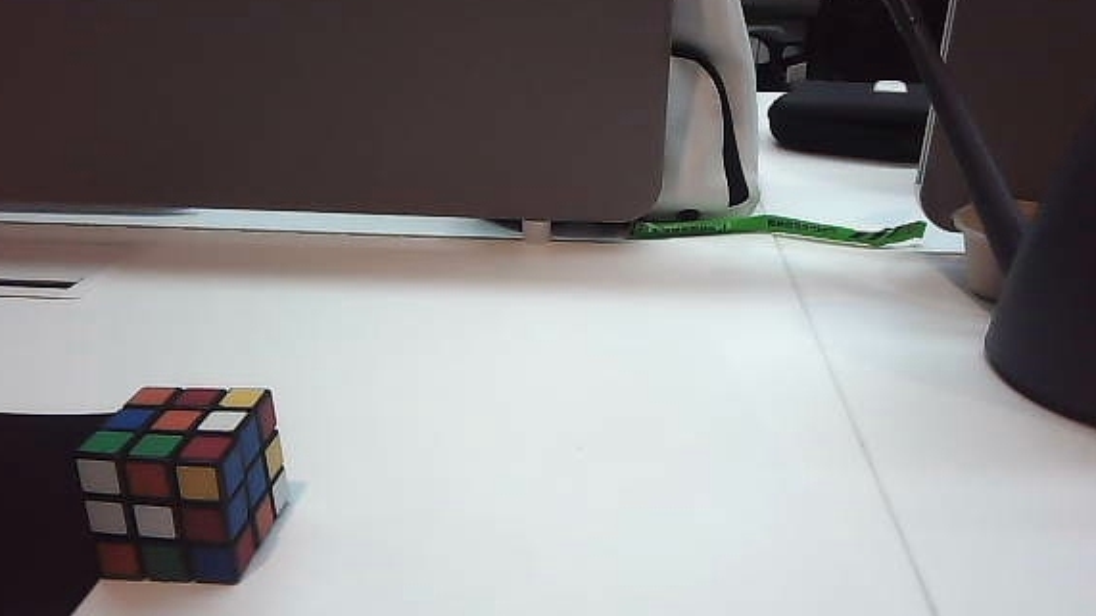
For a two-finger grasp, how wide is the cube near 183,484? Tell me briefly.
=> The cube near 183,484 measures 0.082 metres across.
